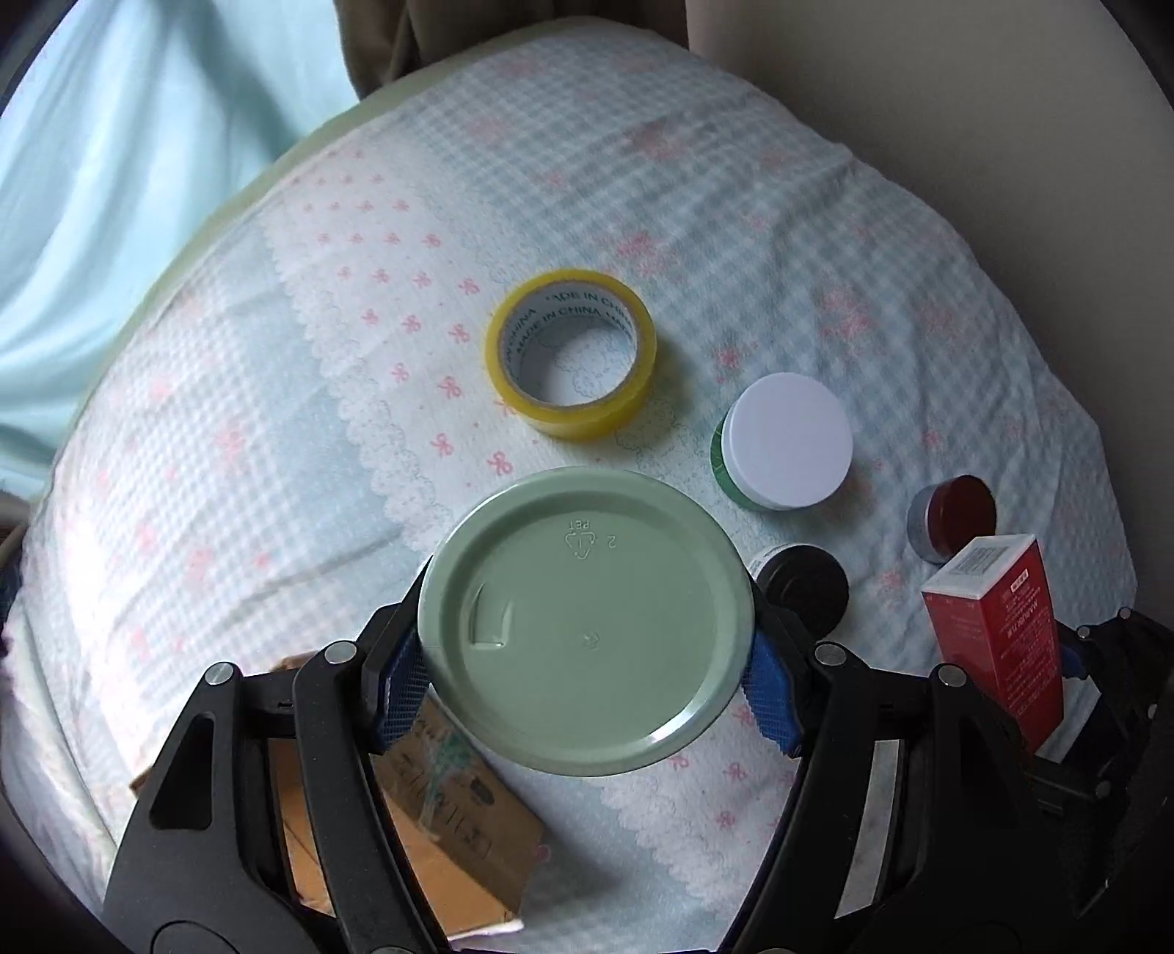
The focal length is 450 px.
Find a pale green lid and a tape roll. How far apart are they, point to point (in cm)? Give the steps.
Pale green lid: pixel (588, 604), depth ≈ 8.4 cm
Tape roll: pixel (572, 299), depth ≈ 27.2 cm
Difference in the image plane ≈ 12.3 cm
Depth difference = 27.2 − 8.4 = 18.8 cm
Distance = √(difference in the image plane² + depth difference²) = √(12.3² + 18.8²) = 22.5 cm
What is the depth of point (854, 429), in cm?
25.6
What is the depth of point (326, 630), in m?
0.26
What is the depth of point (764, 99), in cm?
34.9
